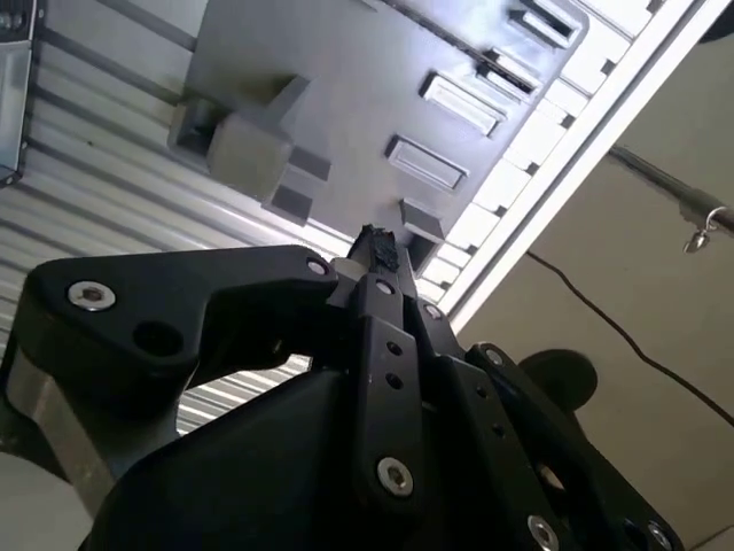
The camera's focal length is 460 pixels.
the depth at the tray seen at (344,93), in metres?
That's 0.304 metres.
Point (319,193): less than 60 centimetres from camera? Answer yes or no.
Yes
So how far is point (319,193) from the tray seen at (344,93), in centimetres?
I'd say 7.5 centimetres.
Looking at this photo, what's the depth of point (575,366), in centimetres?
It's roughly 150.1 centimetres from the lens.
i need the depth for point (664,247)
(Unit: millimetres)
1281 millimetres from the camera.
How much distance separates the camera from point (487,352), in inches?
4.5 inches, roughly.
